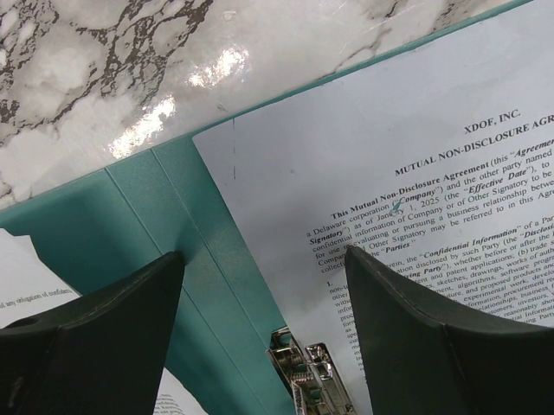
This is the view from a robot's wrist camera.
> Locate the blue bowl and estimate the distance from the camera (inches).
not in this picture
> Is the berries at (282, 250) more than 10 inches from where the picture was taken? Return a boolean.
no berries visible
> Quick one: depth of the point at (43, 206) in inches? Digits only.
5.5
> Please determine whether the point at (272, 329) is closer to the camera than the folder at (156, 216). Return a boolean.
false
